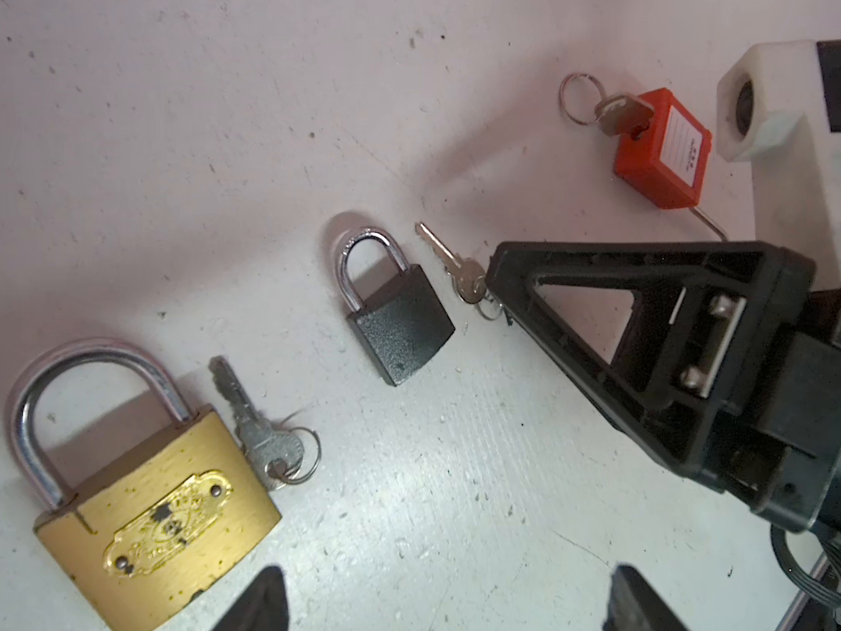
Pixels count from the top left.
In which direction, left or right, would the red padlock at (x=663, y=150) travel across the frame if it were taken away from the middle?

Right.

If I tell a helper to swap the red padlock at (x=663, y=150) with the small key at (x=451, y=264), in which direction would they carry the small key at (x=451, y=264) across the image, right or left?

Right.

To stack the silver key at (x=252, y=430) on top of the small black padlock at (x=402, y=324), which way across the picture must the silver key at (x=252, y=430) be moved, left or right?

Right.

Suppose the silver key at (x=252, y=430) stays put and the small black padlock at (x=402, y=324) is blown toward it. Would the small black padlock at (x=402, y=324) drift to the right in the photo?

No.

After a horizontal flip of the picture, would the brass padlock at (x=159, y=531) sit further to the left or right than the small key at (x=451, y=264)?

Right.

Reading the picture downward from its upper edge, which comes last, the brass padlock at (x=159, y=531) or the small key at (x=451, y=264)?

The brass padlock.

